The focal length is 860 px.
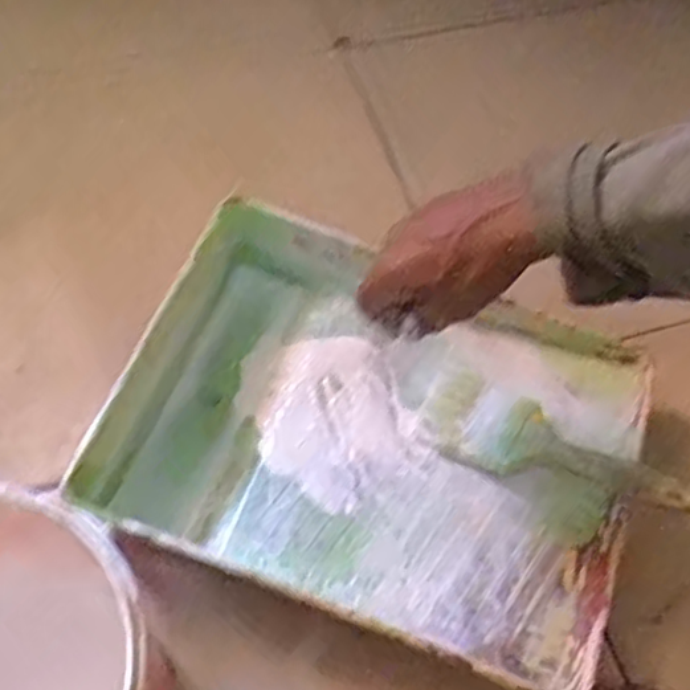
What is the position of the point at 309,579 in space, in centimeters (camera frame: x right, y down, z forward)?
(-2.4, 15.8, 57.4)

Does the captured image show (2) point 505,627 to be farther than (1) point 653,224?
Yes

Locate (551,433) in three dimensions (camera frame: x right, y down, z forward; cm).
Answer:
(14.5, 6.2, 60.2)

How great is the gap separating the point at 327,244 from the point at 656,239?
32.1cm

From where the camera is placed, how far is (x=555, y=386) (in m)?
0.652

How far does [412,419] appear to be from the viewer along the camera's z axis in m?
0.641

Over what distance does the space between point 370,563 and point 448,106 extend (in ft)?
1.517

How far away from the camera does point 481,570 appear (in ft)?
1.899

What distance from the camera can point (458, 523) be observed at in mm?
596

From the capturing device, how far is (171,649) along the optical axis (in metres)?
0.561

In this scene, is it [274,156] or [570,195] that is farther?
[274,156]

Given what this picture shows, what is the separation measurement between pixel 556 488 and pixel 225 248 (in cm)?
30.5

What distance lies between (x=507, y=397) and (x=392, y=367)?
0.303 feet

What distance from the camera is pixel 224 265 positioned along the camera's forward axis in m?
0.667

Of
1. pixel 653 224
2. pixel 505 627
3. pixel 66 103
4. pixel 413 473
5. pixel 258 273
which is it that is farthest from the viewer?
pixel 66 103

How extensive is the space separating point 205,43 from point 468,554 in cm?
54.8

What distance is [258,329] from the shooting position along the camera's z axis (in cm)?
69.9

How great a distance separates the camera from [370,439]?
63.8 cm

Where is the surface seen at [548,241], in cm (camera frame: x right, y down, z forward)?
(9.9, -5.0, 41.8)

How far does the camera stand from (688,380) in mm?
623

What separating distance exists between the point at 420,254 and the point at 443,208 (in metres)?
0.029

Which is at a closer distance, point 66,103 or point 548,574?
point 548,574

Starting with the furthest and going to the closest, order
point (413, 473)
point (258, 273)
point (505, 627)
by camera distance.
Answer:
point (258, 273) > point (413, 473) > point (505, 627)
